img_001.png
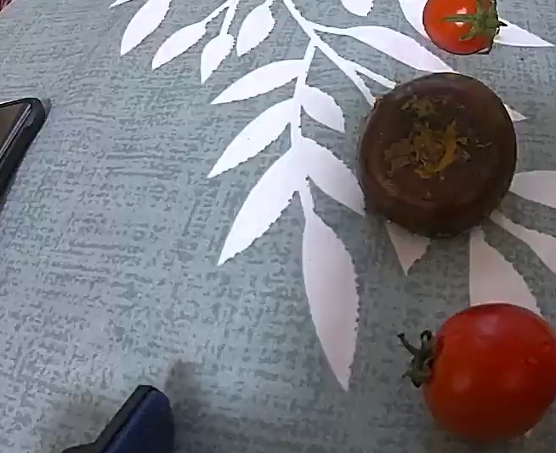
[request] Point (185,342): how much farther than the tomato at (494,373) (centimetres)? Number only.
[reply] 4.1
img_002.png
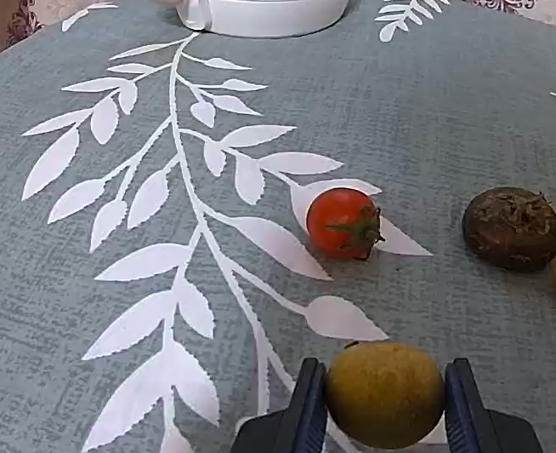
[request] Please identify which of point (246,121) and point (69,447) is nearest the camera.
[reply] point (69,447)
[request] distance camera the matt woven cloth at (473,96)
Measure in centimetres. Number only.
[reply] 30.5
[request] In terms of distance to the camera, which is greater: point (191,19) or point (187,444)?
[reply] point (191,19)
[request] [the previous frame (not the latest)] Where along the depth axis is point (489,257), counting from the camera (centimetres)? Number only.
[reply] 12.4
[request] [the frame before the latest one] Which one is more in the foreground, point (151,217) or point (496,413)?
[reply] point (496,413)
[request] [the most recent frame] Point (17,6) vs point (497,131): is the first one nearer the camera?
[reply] No.
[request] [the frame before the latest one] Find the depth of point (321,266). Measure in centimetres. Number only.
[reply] 13.3
